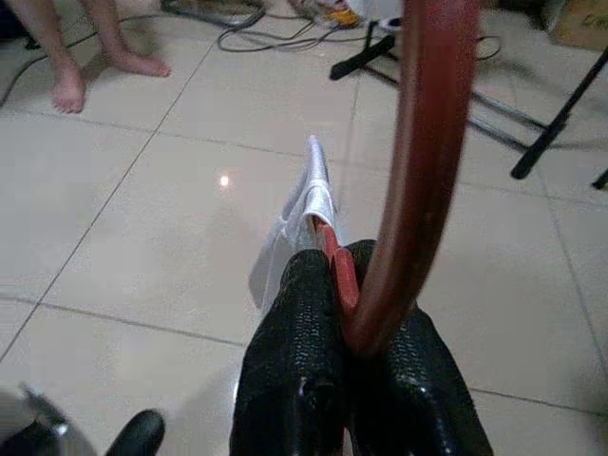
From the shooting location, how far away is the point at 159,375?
0.707m

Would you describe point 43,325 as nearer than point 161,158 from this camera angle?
Yes

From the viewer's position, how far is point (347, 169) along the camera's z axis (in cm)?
103.8

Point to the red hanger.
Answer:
[427, 161]

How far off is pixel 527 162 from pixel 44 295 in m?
1.233

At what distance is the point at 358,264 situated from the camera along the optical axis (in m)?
0.074

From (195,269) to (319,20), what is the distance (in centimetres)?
110.9

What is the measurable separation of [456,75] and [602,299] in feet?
3.509

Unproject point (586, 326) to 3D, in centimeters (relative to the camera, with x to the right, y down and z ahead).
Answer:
(62.0, 22.9, 83.3)

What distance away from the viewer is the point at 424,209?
0.183ft

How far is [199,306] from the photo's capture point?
79.4 cm

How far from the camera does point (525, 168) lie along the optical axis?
1066 millimetres

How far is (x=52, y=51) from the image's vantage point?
111.9 centimetres

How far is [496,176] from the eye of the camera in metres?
1.076

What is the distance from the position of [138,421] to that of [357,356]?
0.728 m

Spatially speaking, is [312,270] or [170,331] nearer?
[312,270]

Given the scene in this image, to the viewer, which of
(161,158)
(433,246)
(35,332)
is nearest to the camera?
(433,246)

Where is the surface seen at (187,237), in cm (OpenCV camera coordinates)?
(-26.4, 3.6, 89.1)
